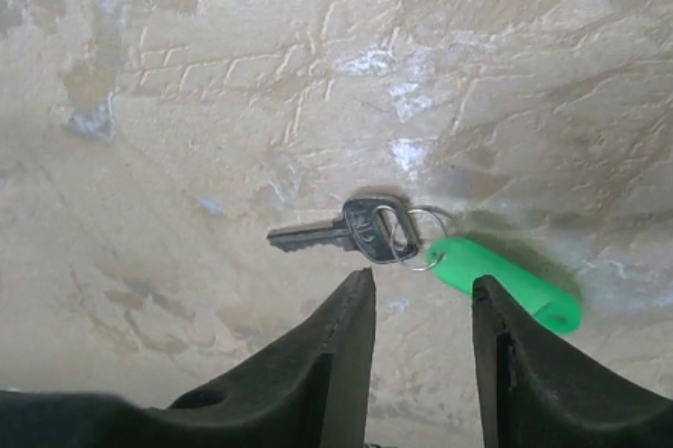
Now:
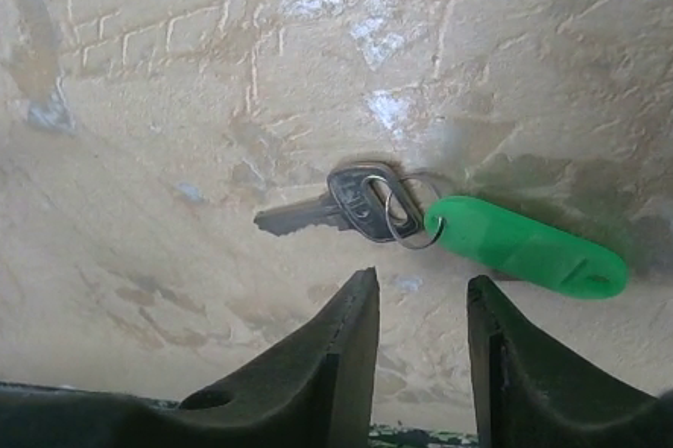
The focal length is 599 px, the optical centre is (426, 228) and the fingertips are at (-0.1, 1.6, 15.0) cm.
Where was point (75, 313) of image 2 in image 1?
[52, 312]
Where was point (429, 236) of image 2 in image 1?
[424, 262]
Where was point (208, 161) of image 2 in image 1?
[236, 180]
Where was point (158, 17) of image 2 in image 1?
[224, 56]
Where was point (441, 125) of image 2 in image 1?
[450, 172]
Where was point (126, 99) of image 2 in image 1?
[173, 118]
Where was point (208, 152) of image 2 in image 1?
[238, 172]
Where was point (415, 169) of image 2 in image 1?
[422, 205]
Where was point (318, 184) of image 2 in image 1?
[333, 210]
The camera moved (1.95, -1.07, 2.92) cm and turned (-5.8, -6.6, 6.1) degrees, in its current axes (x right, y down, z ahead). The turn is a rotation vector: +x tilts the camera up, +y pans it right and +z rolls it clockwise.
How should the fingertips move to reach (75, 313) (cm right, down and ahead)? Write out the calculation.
Match in image 1: (52, 312)
Lens distortion: small
With the camera's turn undone = (52, 312) rotated by (5.8, 6.6, -6.1) degrees = (152, 281)
Parallax in x = 152 - 75 = 77 px
Pixels from centre = 152 - 426 = -274 px
Depth = (focal length * move right - pixels from centre * move ahead) / parallax = (599 * 1.95 - (-274) * 2.92) / 77 = (1168.05 - (-800.08)) / 77 = 1968.13 / 77 = 25.6 cm
Right of the camera ≈ -15.2 cm
Down from the camera ≈ 3.7 cm
From the fingertips = (right, down, depth) - fingertips = (-15.2, 3.7, 25.6) - (-0.1, 1.6, 15.0) = (-15.1, 2.1, 10.6) cm
Between the fingers? no
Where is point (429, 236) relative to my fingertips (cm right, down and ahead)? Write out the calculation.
Match in image 1: (424, 262)
Lens distortion: small
With the camera's turn undone = (424, 262) rotated by (5.8, 6.6, -6.1) degrees = (494, 198)
Parallax in x = 494 - 429 = 65 px
Pixels from centre = 494 - 426 = 68 px
Depth = (focal length * move right - pixels from centre * move ahead) / parallax = (599 * 1.95 - 68 * 2.92) / 65 = (1168.05 - 198.56) / 65 = 969.49 / 65 = 14.9 cm
Right of the camera = (x - centre x) * depth / focal length = (429 - 426) * 14.9 / 599 = 0.1 cm
Down from the camera = (y - centre y) * depth / focal length = (236 - 228) * 14.9 / 599 = 0.2 cm
From the fingertips = (right, down, depth) - fingertips = (0.1, 0.2, 14.9) - (-0.1, 1.6, 15.0) = (0.2, -1.4, -0.1) cm
Between the fingers? maybe
